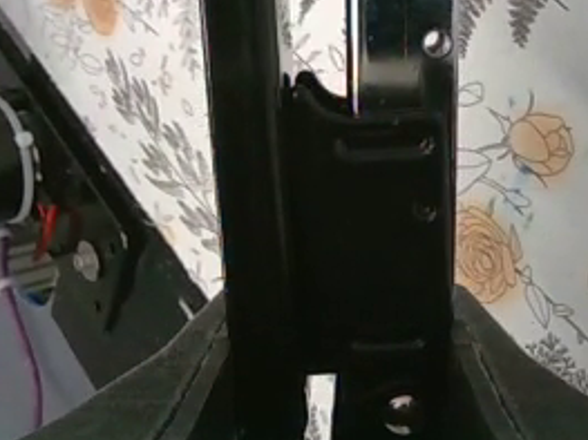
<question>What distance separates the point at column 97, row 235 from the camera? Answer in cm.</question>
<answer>41.5</answer>
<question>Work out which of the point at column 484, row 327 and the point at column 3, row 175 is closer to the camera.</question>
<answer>point at column 484, row 327</answer>
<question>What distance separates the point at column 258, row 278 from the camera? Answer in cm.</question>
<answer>11.2</answer>
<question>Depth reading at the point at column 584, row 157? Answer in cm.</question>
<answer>20.8</answer>
